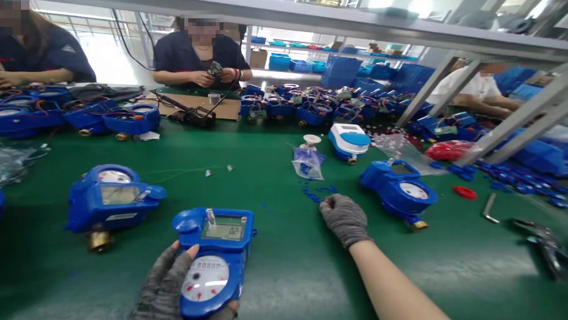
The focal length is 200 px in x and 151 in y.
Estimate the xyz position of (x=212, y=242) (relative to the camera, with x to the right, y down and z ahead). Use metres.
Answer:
(-0.098, 0.142, 0.294)

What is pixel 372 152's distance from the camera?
2.387 ft

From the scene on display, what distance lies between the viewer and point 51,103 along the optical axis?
54.8 cm

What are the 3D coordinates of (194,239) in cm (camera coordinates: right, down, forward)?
(-12.4, 14.0, 29.6)

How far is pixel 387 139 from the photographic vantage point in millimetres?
857

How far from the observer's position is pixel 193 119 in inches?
31.43

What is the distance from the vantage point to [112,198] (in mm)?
338

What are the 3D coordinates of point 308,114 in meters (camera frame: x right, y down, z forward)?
(0.098, -0.243, 0.791)

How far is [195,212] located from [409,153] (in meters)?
0.79

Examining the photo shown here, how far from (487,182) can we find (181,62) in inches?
57.98

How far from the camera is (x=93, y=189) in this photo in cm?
32.3

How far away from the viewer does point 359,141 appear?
0.62 metres

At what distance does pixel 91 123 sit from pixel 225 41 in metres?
0.81

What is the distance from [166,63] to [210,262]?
1.19m

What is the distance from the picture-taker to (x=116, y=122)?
21.61 inches

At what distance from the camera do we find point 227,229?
0.32 meters
